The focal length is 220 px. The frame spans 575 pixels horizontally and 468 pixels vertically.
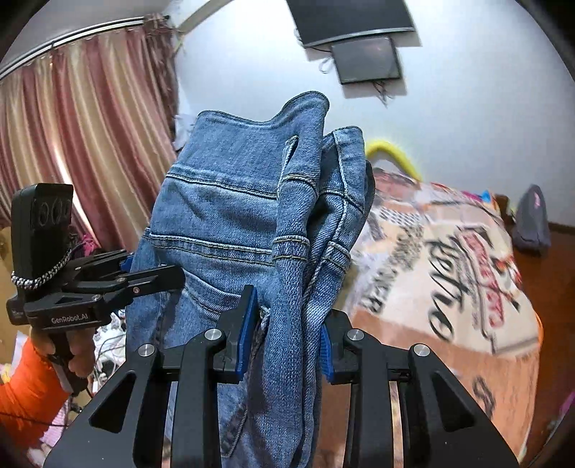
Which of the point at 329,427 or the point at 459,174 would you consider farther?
the point at 459,174

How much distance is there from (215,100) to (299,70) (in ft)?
2.745

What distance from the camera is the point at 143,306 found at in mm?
153

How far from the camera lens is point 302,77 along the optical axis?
1238 mm

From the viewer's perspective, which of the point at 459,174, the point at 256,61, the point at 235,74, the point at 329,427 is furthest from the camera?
the point at 235,74

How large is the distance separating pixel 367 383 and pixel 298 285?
48 millimetres

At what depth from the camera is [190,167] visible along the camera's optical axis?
0.520ft

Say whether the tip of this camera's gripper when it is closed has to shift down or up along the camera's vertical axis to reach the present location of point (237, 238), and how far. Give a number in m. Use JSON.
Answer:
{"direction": "up", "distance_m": 0.037}

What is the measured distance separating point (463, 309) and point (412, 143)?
1262 millimetres

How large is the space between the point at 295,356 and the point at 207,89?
7.133 ft

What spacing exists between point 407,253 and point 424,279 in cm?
12.6

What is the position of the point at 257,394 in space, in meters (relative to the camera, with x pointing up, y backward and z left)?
(-0.074, -0.087, 0.011)

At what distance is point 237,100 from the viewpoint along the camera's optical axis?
5.149 feet

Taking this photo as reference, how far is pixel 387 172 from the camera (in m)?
0.723

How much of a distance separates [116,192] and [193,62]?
4.514 feet

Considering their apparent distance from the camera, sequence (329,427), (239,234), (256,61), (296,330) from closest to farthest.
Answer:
1. (296,330)
2. (239,234)
3. (329,427)
4. (256,61)

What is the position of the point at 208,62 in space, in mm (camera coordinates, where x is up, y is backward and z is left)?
(1552, -1421, 633)

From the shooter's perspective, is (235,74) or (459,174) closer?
(459,174)

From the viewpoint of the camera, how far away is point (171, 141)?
1.692 metres

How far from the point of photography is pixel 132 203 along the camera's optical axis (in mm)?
1401

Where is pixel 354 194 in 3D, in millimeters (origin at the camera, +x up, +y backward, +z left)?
(21, -103, -36)

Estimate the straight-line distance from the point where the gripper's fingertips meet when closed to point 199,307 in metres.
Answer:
0.058

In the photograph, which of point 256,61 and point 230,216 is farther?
point 256,61

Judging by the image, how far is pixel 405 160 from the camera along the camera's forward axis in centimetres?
123.8

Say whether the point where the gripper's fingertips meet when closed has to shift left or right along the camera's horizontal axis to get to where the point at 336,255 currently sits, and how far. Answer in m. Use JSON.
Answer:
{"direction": "right", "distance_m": 0.024}

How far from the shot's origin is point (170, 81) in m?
1.526

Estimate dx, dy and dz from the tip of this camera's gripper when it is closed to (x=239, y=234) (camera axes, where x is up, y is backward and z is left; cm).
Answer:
(3.9, -0.5, 2.7)
